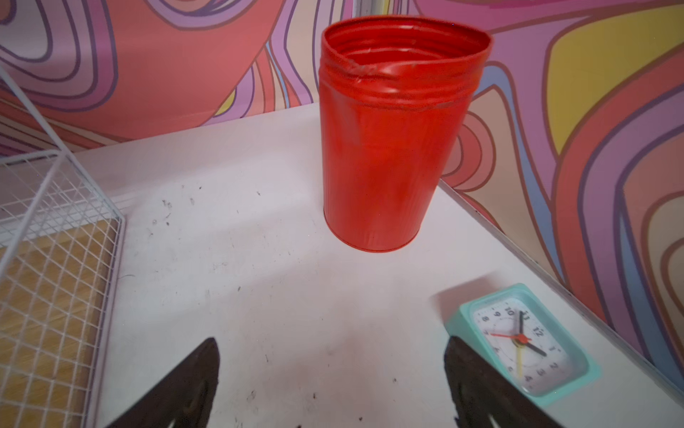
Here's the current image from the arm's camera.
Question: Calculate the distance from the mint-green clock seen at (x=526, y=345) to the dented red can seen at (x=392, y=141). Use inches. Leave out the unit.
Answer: 5.8

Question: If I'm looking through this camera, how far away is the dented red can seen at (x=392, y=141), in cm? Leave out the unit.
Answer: 15.2

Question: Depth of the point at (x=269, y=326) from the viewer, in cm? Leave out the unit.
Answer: 18.4

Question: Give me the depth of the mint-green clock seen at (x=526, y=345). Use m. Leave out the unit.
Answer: 0.152

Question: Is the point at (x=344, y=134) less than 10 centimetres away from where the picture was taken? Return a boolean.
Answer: false

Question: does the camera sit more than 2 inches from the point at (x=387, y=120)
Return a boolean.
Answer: true

